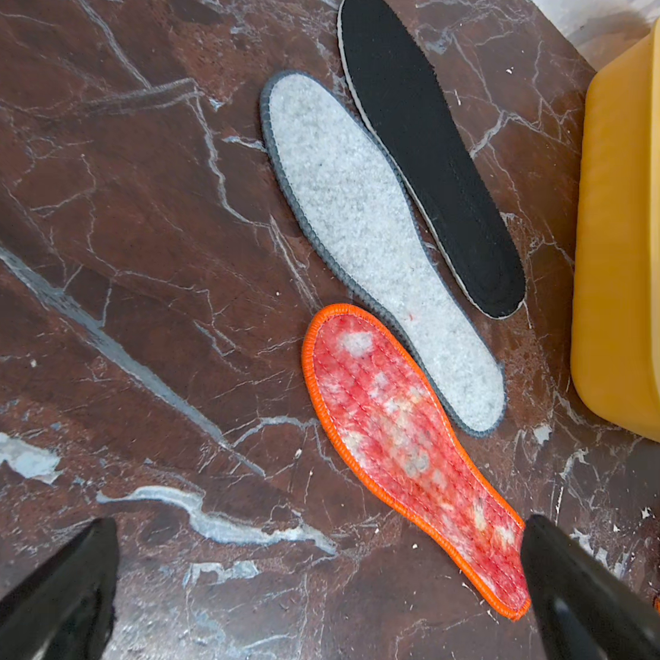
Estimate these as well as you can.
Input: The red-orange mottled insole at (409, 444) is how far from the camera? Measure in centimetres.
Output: It's roughly 24.8 centimetres from the lens.
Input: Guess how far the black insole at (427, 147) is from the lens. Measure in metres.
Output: Roughly 0.286 metres from the viewpoint.
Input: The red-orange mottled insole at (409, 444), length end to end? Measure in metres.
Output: Probably 0.238 metres.
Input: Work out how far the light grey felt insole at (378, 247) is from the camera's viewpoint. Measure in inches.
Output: 10.1 inches or so.
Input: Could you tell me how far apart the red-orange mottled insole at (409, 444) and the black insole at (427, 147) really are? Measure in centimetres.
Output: 19.2 centimetres or so.
